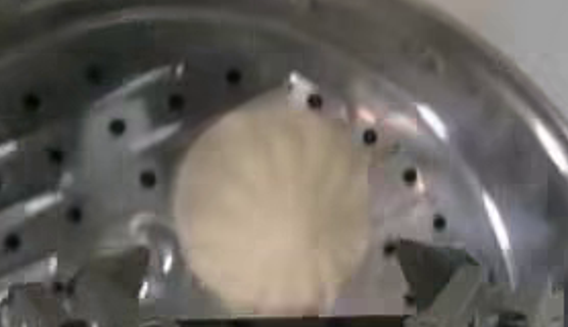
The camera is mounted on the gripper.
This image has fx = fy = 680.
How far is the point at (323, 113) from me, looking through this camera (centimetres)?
around 26.8 centimetres

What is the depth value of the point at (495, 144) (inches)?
around 9.7 inches

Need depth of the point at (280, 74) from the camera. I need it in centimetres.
around 26.4 centimetres

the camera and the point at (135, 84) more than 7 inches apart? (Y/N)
Y

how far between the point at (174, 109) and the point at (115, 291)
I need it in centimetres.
around 10.2 centimetres

